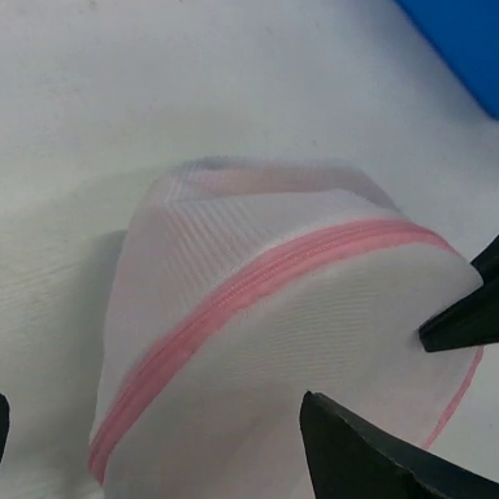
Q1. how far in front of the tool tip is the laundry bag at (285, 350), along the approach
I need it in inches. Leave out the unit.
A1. 0.6

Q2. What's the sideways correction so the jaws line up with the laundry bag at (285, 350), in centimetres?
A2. right: 3.8

